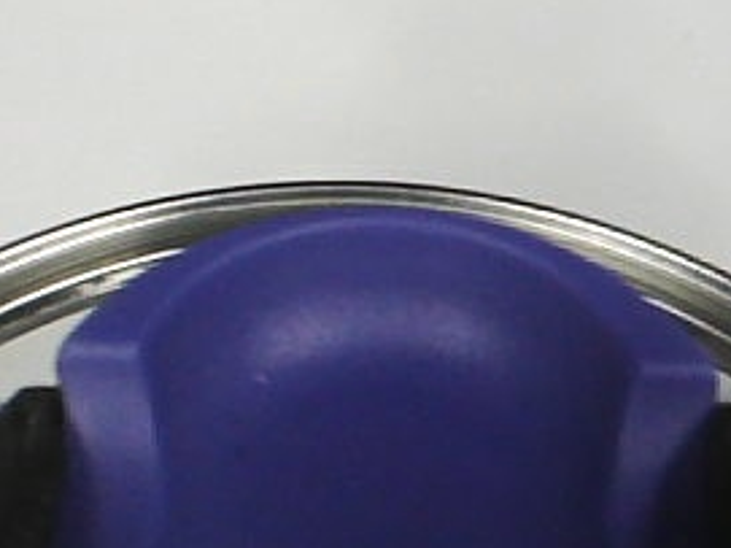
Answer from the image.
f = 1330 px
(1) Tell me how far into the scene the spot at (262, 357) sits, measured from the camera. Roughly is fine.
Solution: roughly 12 cm
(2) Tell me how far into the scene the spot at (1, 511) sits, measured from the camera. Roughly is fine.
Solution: roughly 10 cm
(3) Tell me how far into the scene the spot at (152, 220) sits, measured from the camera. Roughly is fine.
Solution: roughly 20 cm
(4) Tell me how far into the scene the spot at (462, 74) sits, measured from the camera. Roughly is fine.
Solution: roughly 39 cm
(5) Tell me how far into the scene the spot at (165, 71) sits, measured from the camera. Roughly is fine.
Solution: roughly 37 cm
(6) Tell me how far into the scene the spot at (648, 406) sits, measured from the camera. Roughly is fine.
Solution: roughly 11 cm
